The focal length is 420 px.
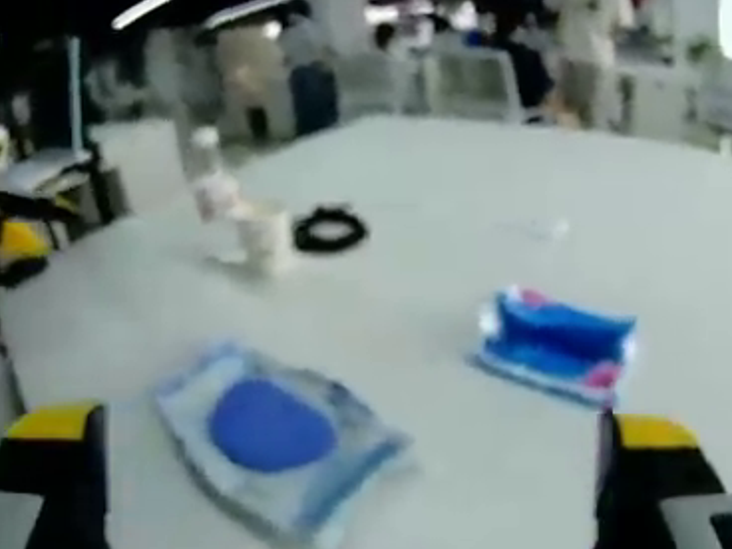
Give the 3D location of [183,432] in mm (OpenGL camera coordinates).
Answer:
(-137, -125, -288)

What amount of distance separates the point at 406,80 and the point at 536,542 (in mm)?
3231

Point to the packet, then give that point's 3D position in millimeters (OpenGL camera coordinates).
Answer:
(555, 341), at (160, -59, -329)

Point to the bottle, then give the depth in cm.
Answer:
(211, 176), 49.2 cm

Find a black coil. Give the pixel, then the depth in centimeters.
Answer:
[331, 227], 60.6 centimeters

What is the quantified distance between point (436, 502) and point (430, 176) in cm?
60.9

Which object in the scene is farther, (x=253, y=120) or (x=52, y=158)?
(x=253, y=120)

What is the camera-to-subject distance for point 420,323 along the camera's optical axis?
0.402m

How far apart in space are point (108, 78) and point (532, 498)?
5.589 m

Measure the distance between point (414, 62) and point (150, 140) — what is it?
220.9 centimetres

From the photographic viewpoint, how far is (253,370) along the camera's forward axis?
35.4cm

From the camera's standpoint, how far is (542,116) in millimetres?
2073

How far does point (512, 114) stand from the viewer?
1.949 meters

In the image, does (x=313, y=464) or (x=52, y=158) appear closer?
(x=313, y=464)

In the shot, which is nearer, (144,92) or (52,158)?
(52,158)

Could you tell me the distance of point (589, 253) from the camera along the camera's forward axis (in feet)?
1.530

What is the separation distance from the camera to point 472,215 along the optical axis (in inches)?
23.33

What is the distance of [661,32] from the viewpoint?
12.044 feet

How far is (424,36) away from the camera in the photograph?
3.187 meters

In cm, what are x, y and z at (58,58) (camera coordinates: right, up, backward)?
(-60.0, 40.4, -58.0)

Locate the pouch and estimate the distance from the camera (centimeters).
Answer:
(271,434), 28.5 centimeters
